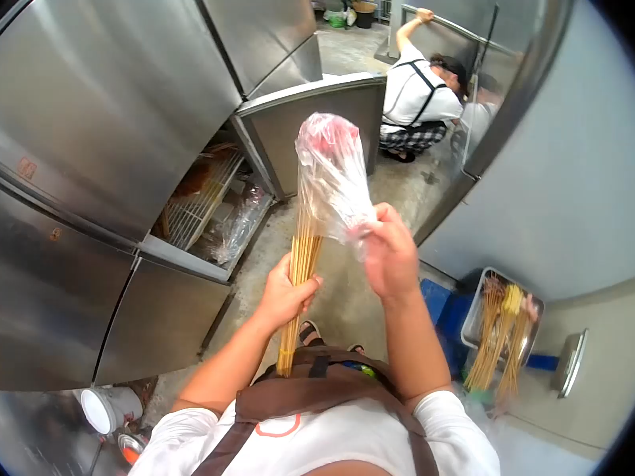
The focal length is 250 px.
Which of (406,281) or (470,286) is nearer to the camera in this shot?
(406,281)

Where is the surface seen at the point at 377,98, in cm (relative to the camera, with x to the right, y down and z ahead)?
(24.6, -54.8, 83.5)

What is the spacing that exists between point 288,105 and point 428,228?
2.311 ft

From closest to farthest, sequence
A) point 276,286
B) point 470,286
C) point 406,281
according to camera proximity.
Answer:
1. point 406,281
2. point 276,286
3. point 470,286

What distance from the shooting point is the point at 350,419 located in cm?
21.5

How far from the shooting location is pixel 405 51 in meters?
1.058

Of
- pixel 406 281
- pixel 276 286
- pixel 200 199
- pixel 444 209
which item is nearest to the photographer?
pixel 406 281

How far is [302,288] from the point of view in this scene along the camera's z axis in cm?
34.0

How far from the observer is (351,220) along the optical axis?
0.908 ft

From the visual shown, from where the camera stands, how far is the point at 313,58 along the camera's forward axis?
950 mm

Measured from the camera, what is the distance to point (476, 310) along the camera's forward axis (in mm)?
745

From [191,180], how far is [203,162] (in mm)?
101

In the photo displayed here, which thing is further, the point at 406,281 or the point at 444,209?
the point at 444,209

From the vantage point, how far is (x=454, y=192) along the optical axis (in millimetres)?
631

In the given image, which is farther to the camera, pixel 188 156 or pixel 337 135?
pixel 188 156

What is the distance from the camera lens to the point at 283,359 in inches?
14.66

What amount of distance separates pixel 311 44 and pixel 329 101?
37.9 cm

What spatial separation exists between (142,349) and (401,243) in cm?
113.6

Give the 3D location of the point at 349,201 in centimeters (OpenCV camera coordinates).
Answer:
(3.7, -4.3, 28.1)

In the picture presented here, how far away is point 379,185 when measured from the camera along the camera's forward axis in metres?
1.555

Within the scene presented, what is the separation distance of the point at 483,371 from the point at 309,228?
83.0cm

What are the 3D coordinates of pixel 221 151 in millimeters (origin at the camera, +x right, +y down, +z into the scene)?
(-441, -404, 1030)

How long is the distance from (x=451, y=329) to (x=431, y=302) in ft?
0.679
